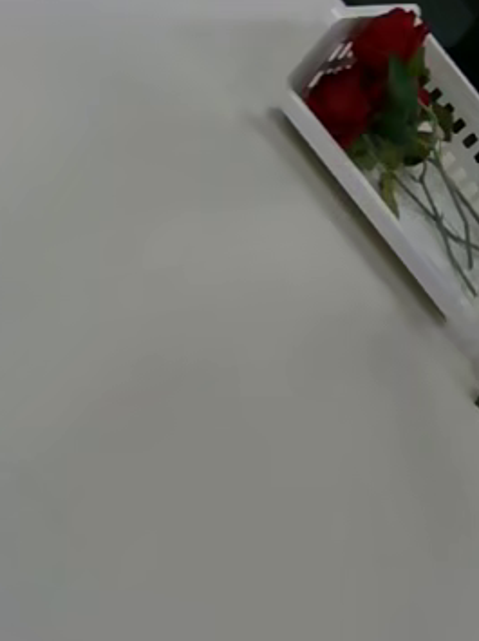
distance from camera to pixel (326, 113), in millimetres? 784
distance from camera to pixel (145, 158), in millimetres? 617
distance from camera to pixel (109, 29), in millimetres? 685
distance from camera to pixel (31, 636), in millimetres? 366
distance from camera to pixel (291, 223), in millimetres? 697
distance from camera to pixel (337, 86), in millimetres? 785
